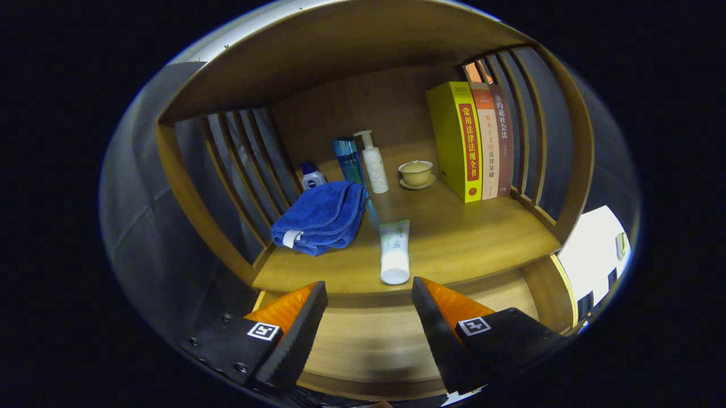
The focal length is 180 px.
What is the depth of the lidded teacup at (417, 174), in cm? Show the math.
True size ≈ 7.5 cm
Edge pixels: (400, 177), (432, 173)
Size in pixels = √((432 − 400)² + (177 − 173)²) = 32 px
Depth = focal length × true size / size in pixels = 180 × 7.5 / 32 = 42.2 cm
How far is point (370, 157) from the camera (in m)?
0.415
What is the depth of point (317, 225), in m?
0.298
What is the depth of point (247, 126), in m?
0.326
